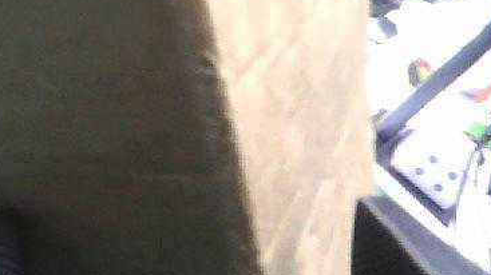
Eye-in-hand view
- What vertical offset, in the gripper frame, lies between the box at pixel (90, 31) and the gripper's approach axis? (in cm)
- 4.4 centimetres up
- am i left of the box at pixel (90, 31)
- no
